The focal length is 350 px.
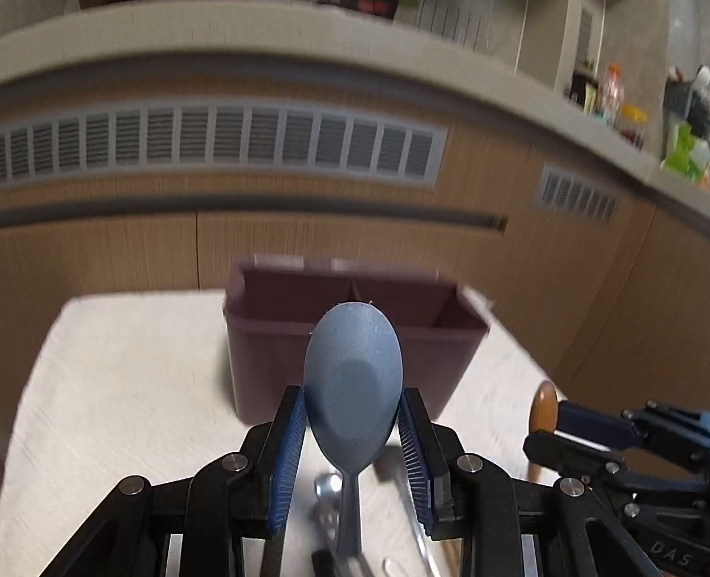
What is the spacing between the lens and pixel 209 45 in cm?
24.6

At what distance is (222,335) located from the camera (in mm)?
334

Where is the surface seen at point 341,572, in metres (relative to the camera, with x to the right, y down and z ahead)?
(-0.007, 0.172, 0.160)

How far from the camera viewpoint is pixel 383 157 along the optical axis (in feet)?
1.258

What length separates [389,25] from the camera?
282 millimetres

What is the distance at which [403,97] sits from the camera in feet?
1.158

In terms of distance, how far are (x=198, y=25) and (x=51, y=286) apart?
0.346m

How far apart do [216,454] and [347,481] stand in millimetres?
143

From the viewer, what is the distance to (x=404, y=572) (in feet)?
0.540

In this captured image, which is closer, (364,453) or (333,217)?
(364,453)

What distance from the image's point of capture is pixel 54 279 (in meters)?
0.313

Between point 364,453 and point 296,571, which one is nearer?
point 364,453

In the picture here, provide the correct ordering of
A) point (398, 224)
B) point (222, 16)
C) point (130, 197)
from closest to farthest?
point (222, 16)
point (130, 197)
point (398, 224)

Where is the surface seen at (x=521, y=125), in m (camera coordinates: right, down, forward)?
(0.233, -0.231, 0.413)

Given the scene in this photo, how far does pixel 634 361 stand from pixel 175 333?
34.95 inches

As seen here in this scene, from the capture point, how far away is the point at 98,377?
0.242 metres

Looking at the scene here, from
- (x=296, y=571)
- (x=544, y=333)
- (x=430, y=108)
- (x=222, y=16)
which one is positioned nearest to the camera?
(x=296, y=571)

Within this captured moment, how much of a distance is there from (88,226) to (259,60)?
0.854 ft

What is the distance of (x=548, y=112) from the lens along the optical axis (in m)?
0.385

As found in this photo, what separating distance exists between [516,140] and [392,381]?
45.0cm

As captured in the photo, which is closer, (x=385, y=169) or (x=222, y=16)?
(x=222, y=16)

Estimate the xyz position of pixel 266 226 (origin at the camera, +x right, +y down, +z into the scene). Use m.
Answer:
(-0.101, -0.071, 0.387)

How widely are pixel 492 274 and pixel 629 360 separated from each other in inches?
18.37
